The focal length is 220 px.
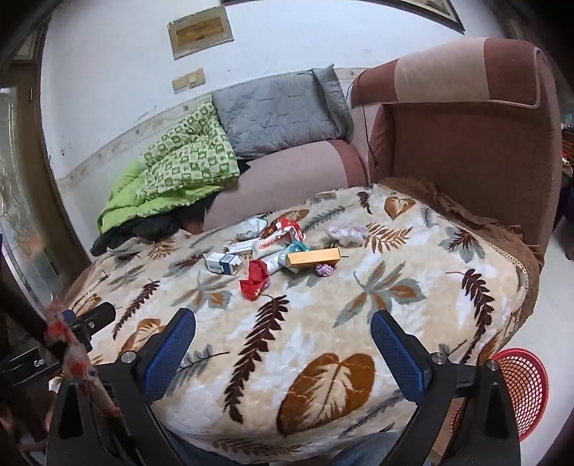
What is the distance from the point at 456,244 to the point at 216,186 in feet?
2.62

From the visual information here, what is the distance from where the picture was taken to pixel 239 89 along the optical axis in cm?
76.9

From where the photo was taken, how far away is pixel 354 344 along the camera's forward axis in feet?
0.92

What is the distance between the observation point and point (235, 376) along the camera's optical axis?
275 millimetres

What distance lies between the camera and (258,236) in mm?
646

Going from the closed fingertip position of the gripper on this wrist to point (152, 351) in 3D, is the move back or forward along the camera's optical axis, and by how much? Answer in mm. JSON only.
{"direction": "back", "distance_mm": 53}

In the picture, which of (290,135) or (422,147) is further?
(290,135)

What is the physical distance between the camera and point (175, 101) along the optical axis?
830mm

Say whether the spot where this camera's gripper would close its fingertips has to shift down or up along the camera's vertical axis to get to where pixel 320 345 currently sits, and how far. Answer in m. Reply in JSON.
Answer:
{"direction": "down", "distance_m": 0.104}

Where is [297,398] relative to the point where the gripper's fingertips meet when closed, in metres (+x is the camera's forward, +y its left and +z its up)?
(0.109, -0.018, -0.158)

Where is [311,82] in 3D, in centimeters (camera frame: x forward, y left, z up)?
(78.8, -12.6, 74.9)

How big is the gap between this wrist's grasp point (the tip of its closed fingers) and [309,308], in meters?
0.25

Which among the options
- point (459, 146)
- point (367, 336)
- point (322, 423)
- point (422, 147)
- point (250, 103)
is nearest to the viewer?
point (322, 423)

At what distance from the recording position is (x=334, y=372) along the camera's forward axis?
0.25 meters

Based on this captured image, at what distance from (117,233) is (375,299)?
3.092ft

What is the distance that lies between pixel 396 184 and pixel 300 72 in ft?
2.23

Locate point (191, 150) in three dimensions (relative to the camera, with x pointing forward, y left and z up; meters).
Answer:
(0.789, 0.379, 0.401)

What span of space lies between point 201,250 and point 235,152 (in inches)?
17.01

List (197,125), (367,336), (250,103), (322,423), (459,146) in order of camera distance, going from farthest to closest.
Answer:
(197,125), (250,103), (459,146), (367,336), (322,423)

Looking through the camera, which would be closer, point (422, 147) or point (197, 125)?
point (422, 147)

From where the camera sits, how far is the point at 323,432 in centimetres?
23.8

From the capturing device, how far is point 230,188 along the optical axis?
0.82 meters

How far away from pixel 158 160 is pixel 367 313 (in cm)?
101.9

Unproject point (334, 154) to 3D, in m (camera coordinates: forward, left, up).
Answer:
(0.845, -0.213, 0.390)

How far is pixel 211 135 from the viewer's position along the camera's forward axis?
79.7 centimetres

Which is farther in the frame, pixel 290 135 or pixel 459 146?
pixel 290 135

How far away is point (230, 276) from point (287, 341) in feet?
0.81
